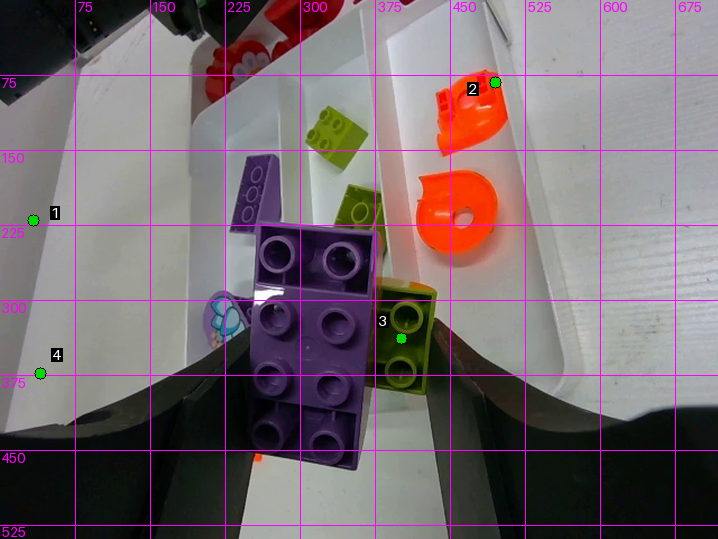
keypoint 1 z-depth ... 70.2 cm
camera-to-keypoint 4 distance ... 56.1 cm
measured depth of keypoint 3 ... 13.0 cm
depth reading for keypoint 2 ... 24.9 cm
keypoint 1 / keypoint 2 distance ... 75.3 cm
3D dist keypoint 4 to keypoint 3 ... 61.3 cm
